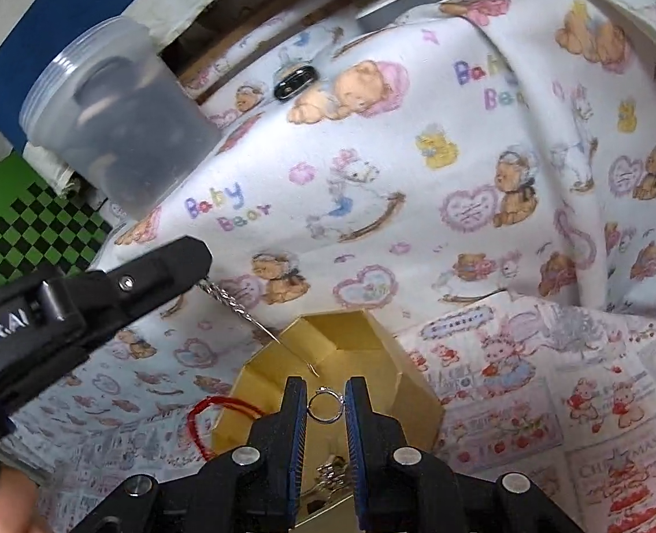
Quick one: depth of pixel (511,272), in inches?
7.1 in
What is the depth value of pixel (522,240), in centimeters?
16.6 cm
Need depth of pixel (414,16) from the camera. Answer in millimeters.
120 mm
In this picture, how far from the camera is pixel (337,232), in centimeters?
16.7 cm
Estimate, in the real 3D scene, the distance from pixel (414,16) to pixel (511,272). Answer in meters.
0.141 m
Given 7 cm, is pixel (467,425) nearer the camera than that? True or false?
false
